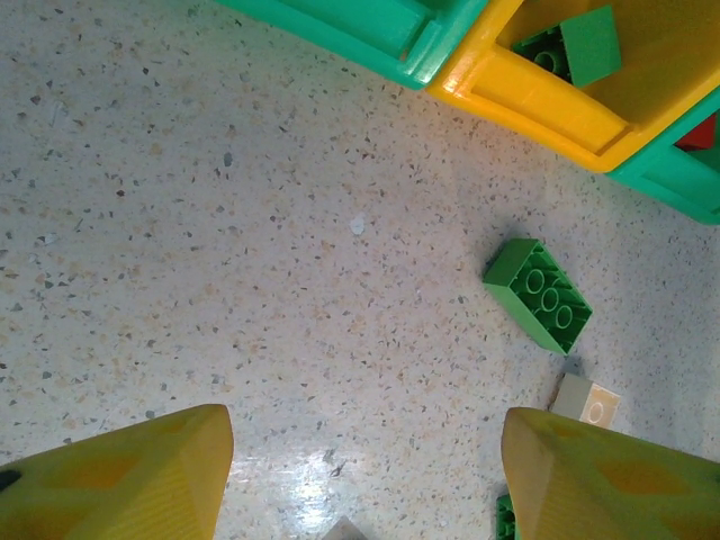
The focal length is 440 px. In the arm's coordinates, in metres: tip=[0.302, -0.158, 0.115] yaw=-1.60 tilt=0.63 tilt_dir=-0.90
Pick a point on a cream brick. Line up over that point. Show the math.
Cream brick: at (585, 398)
Spot straight below the gripper: (247, 332)
Offset right in the picture ≈ 0.192 m
Offset up in the picture ≈ -0.054 m
Picture right, in the arm's axes = (cos(yaw), sin(yaw)) = (cos(-1.60), sin(-1.60)) = (-0.029, -1.000)
Picture up, in the arm's axes = (-sin(yaw), cos(yaw)) = (1.000, -0.029)
Move = offset right × picture right + offset up × picture up = 0.192 × (-0.029, -1.000) + (-0.054) × (1.000, -0.029) = (-0.060, -0.190) m
Target = tip + move = (0.302, -0.158) + (-0.060, -0.190) = (0.242, -0.348) m
Length of the move = √((-0.060)² + (-0.190)²) = 0.199 m
Lined up before the move (within 0.02 m)? 0.199 ≥ 0.02, so no
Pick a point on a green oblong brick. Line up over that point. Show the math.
Green oblong brick: at (539, 295)
Spot straight below the gripper: (247, 332)
Offset right in the picture ≈ 0.150 m
Offset up in the picture ≈ 0.009 m
Picture right, in the arm's axes = (cos(yaw), sin(yaw)) = (cos(-1.60), sin(-1.60)) = (-0.029, -1.000)
Picture up, in the arm's axes = (-sin(yaw), cos(yaw)) = (1.000, -0.029)
Move = offset right × picture right + offset up × picture up = 0.150 × (-0.029, -1.000) + 0.009 × (1.000, -0.029) = (0.005, -0.150) m
Target = tip + move = (0.302, -0.158) + (0.005, -0.150) = (0.307, -0.308) m
Length of the move = √(0.005² + (-0.150)²) = 0.150 m
Lined up before the move (within 0.02 m)? 0.150 ≥ 0.02, so no
